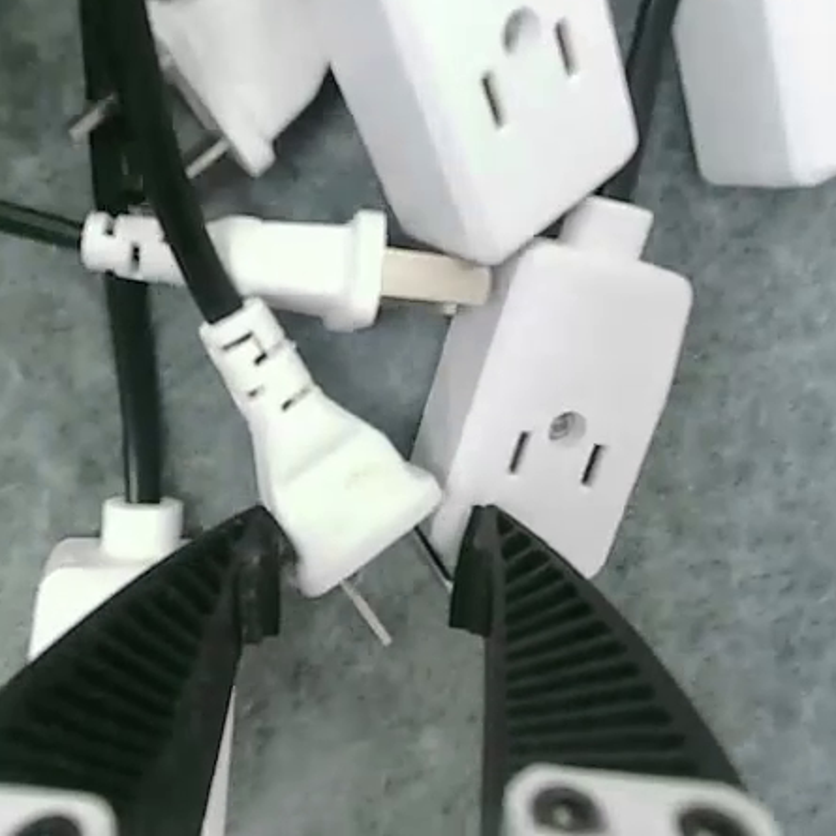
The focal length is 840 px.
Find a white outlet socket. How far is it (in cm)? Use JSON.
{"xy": [470, 46], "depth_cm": 9.5}
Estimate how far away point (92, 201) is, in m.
0.117
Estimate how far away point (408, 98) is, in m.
0.098
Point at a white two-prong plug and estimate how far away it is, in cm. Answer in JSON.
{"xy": [241, 55], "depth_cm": 10.4}
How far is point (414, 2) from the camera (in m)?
0.091
